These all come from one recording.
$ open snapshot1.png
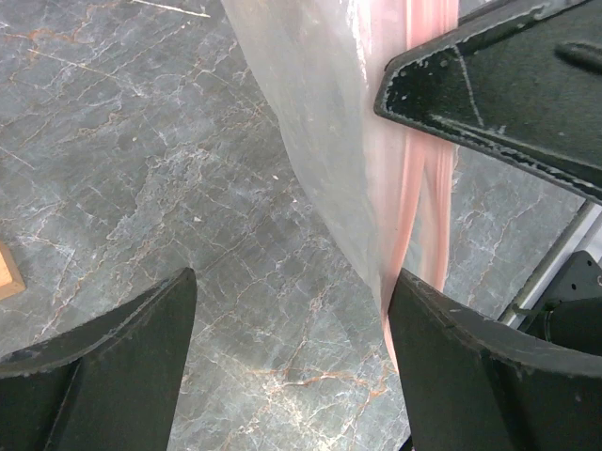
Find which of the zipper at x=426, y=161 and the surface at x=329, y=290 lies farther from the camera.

the surface at x=329, y=290

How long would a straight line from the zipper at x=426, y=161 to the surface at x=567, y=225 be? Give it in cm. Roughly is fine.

42 cm

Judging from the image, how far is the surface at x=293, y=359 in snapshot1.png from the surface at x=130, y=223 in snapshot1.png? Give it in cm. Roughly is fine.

15 cm

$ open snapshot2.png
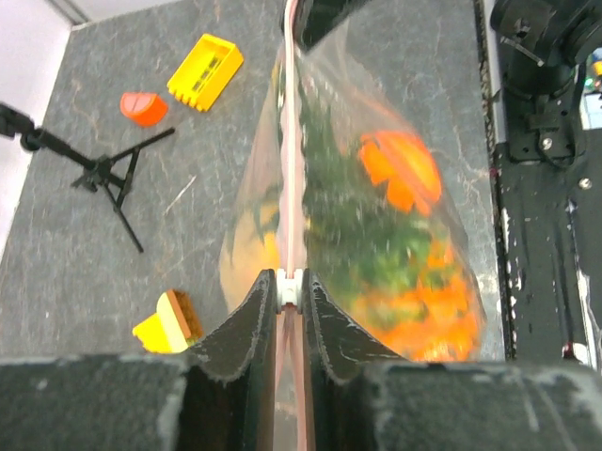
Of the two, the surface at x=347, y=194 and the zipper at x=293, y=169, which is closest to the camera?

the zipper at x=293, y=169

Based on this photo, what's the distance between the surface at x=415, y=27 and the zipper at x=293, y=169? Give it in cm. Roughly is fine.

47 cm

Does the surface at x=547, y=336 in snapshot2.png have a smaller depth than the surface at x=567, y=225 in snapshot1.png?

yes

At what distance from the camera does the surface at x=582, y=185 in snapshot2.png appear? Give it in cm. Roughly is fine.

40 cm

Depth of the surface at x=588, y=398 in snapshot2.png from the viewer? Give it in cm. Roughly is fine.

3 cm

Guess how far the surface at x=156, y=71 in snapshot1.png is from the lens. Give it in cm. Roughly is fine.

32 cm

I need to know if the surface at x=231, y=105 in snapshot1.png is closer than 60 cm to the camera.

yes

